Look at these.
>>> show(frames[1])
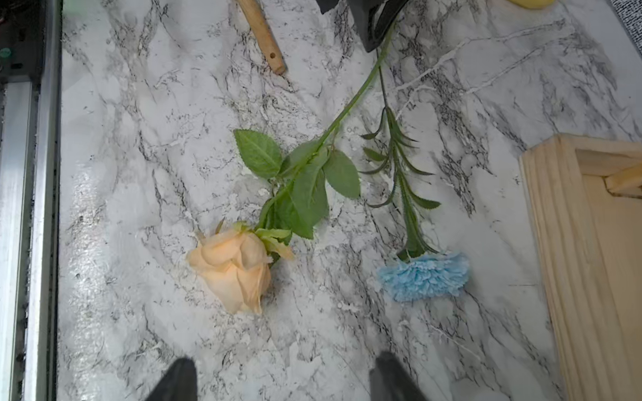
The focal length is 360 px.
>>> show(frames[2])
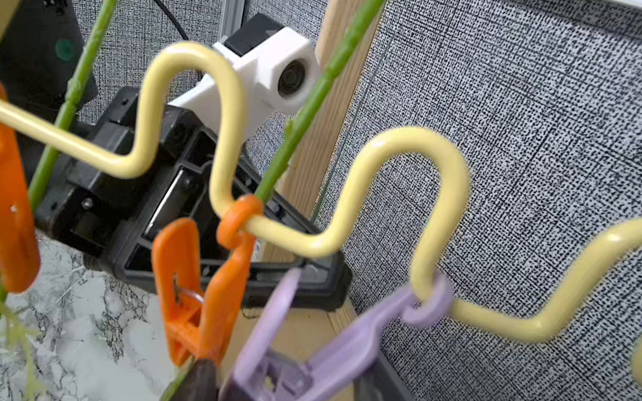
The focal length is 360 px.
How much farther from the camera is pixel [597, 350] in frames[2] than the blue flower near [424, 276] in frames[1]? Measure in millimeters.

58 mm

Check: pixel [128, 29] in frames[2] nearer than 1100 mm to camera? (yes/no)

yes

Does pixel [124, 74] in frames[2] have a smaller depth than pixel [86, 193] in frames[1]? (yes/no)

no

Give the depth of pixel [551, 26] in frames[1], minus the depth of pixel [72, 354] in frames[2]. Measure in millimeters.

99 mm

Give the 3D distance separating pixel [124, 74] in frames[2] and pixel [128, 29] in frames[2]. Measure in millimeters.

96 mm

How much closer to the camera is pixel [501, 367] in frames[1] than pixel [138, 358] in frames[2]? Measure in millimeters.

75 mm

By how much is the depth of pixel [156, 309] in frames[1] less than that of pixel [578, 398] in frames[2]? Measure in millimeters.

85 mm

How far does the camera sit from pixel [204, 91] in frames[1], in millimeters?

354 mm

